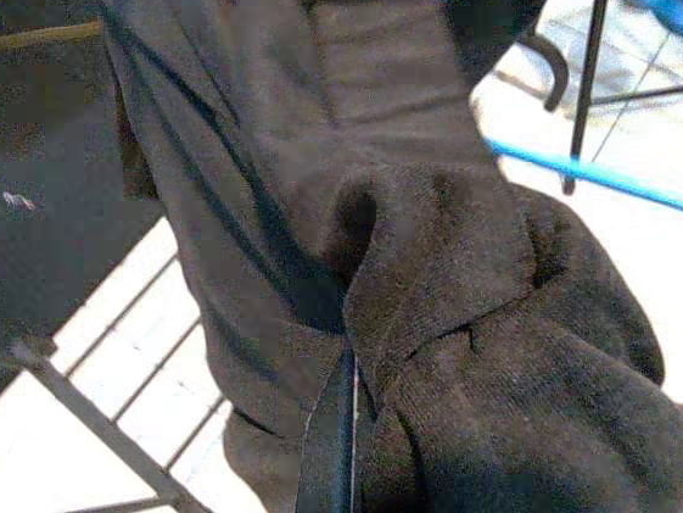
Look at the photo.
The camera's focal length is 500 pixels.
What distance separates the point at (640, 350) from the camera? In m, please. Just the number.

0.084

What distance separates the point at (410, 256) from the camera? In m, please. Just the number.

0.085

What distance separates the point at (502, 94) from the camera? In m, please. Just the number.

1.003

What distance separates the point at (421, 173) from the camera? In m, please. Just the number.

0.094

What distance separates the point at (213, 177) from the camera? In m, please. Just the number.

0.150

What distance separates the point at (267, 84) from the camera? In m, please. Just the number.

0.131

